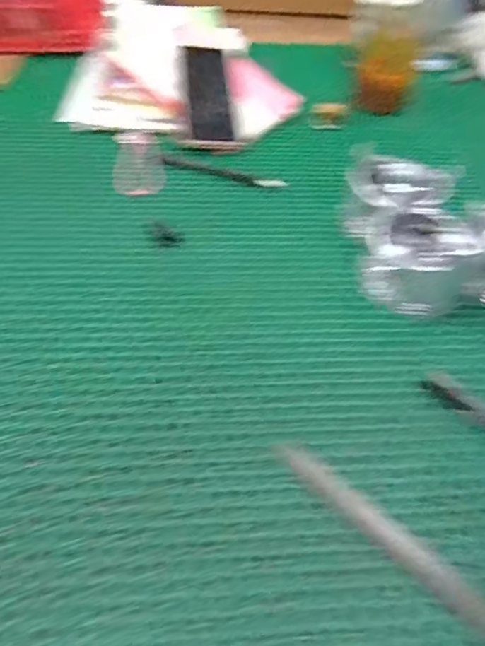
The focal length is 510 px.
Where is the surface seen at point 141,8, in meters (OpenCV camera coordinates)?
(-0.153, -0.473, 0.769)

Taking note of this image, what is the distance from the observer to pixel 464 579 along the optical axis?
0.310m

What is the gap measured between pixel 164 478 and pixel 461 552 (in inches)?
7.71

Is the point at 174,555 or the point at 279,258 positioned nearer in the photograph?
the point at 174,555

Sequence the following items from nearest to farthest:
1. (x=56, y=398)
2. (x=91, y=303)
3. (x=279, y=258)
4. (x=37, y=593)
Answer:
(x=37, y=593)
(x=56, y=398)
(x=91, y=303)
(x=279, y=258)

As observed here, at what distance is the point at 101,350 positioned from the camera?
41.2 cm

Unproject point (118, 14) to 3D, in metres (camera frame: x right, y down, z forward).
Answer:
(-0.186, -0.462, 0.765)

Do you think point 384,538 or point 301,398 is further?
point 301,398

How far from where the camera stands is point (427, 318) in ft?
1.460

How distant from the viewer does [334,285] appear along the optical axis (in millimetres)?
471

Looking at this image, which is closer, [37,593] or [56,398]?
[37,593]

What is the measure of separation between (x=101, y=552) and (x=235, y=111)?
1.654 ft

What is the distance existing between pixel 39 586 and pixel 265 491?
147mm

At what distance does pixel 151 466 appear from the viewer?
35.1cm

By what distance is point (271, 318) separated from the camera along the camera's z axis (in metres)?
0.445

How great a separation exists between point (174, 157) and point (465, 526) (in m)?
0.457

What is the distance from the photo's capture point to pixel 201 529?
325 millimetres

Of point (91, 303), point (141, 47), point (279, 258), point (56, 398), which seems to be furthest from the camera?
point (141, 47)

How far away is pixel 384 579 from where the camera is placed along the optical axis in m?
0.309

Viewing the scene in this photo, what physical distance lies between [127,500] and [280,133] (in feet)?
1.516

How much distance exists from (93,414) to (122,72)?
0.450m

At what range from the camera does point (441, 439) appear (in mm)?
373

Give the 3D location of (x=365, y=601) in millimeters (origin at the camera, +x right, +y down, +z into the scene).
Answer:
(73, 164, 301)
